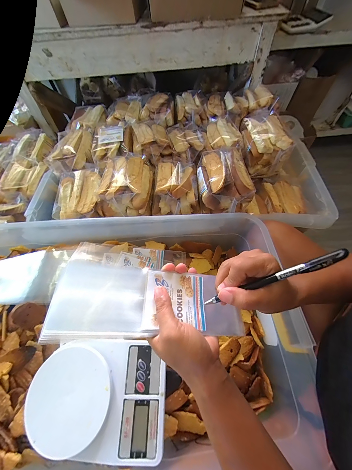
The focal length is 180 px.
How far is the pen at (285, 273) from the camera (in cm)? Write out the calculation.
Opposite edges: (204, 302), (349, 253)
Real span across the view ≈ 17.2 cm
Apparent span = sqrt((349 - 204)^2 + (302 - 253)^2) = 153 px
Depth = focal length * real span / apparent span = 180 * 17.2 / 153 = 20.2 cm
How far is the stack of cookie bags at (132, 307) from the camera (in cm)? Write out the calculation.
Opposite edges: (44, 320), (239, 311)
Real span across the view ≈ 24.4 cm
Apparent span = sqrt((239 - 44)^2 + (320 - 311)^2) = 195 px
Depth = focal length * real span / apparent span = 180 * 24.4 / 195 = 22.5 cm
